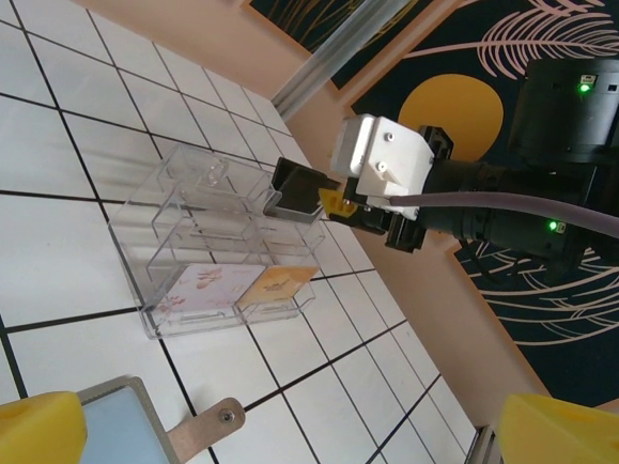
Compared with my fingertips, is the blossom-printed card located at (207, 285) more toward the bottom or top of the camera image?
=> Top.
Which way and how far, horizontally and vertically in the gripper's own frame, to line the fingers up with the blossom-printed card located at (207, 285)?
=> Left by 63 mm; down by 92 mm.
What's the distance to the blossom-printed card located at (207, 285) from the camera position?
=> 328 mm.
